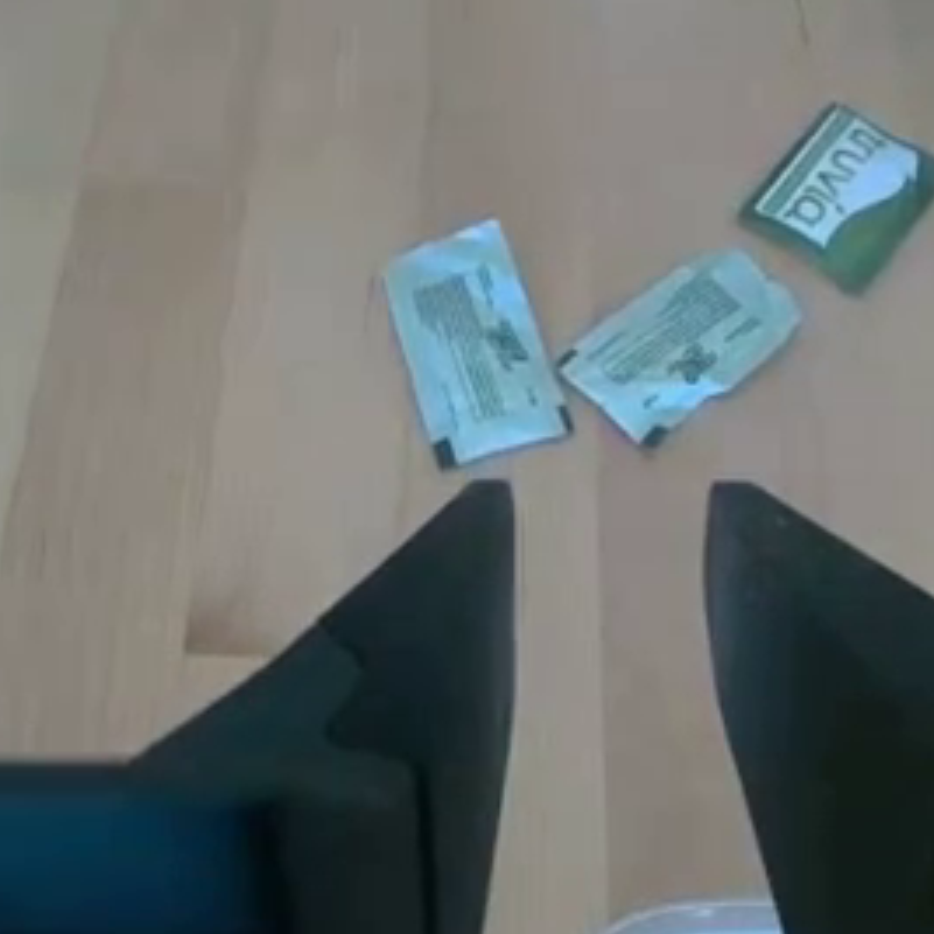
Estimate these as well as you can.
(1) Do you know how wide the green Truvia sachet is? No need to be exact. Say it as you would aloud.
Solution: thirty-nine millimetres
